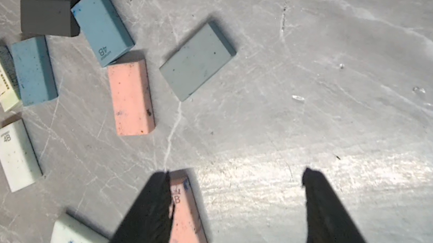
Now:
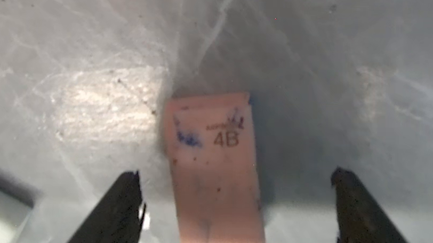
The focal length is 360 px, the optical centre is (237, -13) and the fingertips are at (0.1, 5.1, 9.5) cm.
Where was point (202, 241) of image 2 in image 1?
out of view
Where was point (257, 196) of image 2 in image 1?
[193, 226]
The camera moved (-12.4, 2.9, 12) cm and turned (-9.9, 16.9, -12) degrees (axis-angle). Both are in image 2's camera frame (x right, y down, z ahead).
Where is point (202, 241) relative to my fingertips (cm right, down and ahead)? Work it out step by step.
Match in image 1: out of view, so can't triangulate
Depth by eye ≈ 10.5 cm
Right of the camera ≈ -1.0 cm
Down from the camera ≈ 6.9 cm
Offset = (right, down, depth) − fingertips = (-1.0, 6.9, 10.5) − (0.1, 5.1, 9.5) = (-1.1, 1.8, 1.0) cm
Between the fingers? no
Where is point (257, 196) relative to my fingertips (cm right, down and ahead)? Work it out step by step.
Match in image 1: (193, 226)
Lens distortion: small
Without the rotation = (193, 226) rotated by (9.9, -16.9, 12) degrees = (43, 138)
Shift in x = 43 − 257 = -214 px
Pixels from centre = 43 − 237 = -194 px
Depth = (focal length × move right − pixels from centre × move ahead) / shift = (360 × (-12.4) − (-194) × 12) / (-214) = (-4464 − (-2328)) / (-214) = -2136 / (-214) = 10.0 cm
Right of the camera ≈ 0.5 cm
Down from the camera ≈ 5.4 cm
Offset = (right, down, depth) − fingertips = (0.5, 5.4, 10.0) − (0.1, 5.1, 9.5) = (0.4, 0.3, 0.5) cm
Between the fingers? yes
